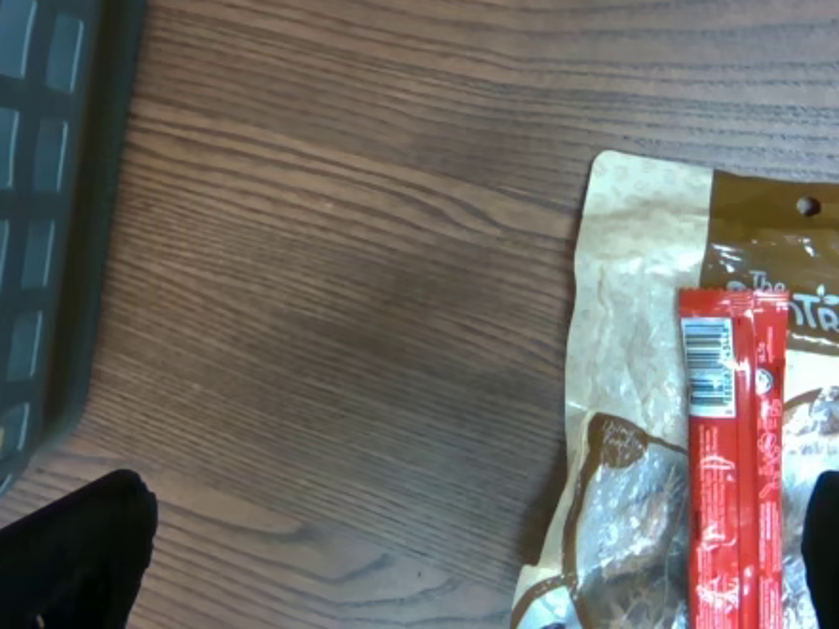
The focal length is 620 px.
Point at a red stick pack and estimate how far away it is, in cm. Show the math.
Location: (735, 322)
Opposite edges: (689, 459), (780, 459)
Size in pixels = 780 - 689 = 91 px
Actual size ≈ 2.9 cm
Distance from the camera = focal length · actual size / size in pixels = 620 · 2.9 / 91 = 19.8 cm
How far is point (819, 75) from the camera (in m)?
0.223
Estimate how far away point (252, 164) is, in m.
0.265
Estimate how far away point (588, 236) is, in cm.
22.8
